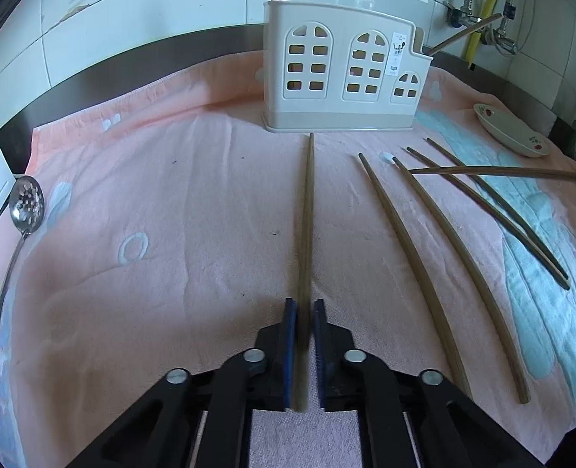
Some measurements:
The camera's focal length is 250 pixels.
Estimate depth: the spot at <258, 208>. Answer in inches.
about 6.9 in
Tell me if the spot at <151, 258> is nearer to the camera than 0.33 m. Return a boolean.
true
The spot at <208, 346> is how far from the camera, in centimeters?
about 11.2 cm
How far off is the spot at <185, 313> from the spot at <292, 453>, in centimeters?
about 9.0 cm
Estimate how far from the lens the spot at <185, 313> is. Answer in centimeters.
about 12.3 cm
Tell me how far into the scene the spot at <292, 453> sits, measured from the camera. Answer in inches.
about 3.1 in
